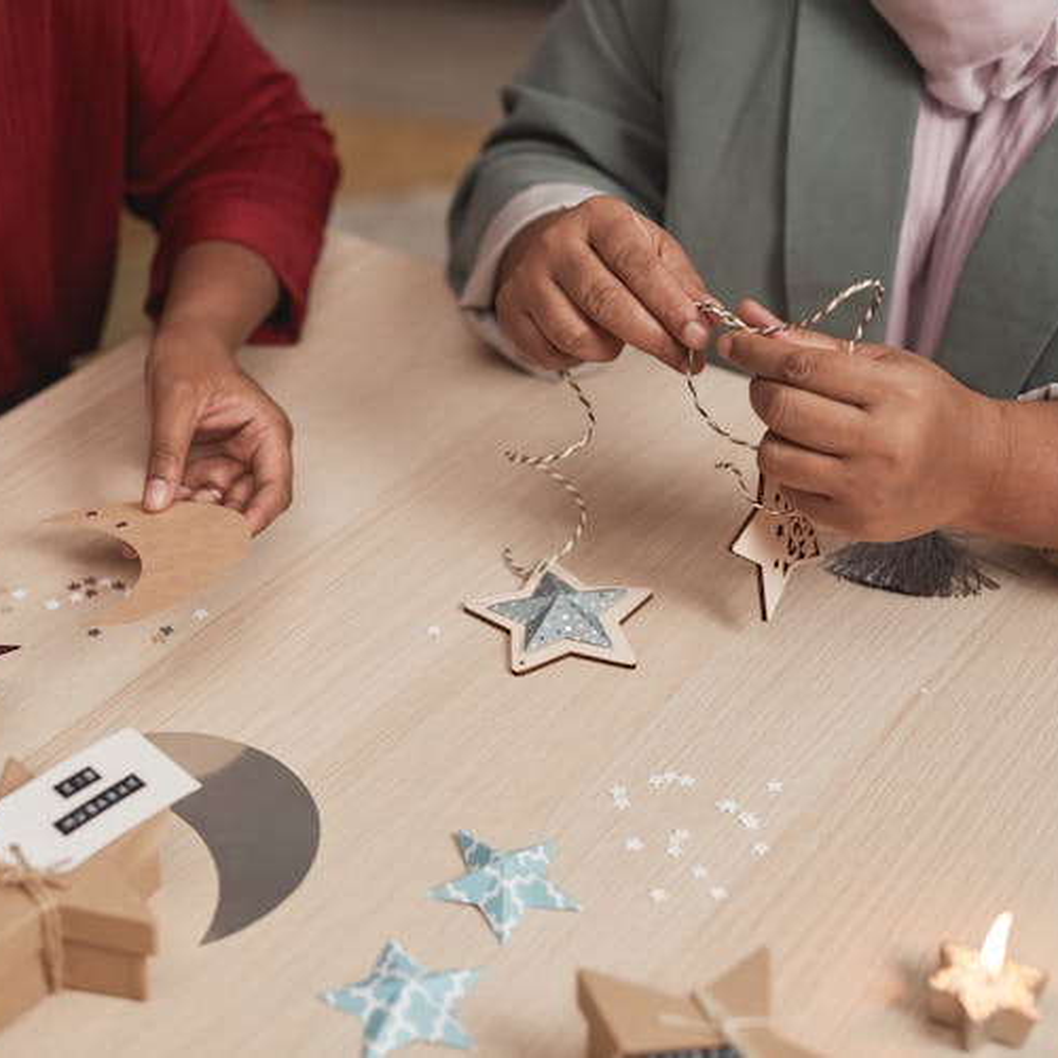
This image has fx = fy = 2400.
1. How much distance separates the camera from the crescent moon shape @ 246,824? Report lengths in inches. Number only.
40.7
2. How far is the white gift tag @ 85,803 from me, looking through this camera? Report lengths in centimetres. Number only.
98.2
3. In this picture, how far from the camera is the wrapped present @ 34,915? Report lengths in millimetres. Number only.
936
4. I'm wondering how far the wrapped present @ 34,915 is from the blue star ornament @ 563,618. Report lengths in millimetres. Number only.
316
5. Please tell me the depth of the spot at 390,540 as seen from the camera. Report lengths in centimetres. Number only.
119.7
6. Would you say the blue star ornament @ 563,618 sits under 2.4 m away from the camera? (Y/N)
Y
